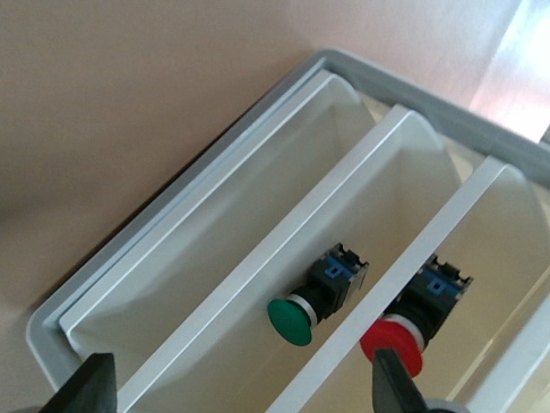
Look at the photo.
Please, the length of the green-capped button?
Answer:
The object referred to as the green-capped button is roughly 4.0 centimetres long.
Find the depth of the green-capped button.
Answer:
Looking through the camera, the green-capped button is about 29.9 centimetres away.
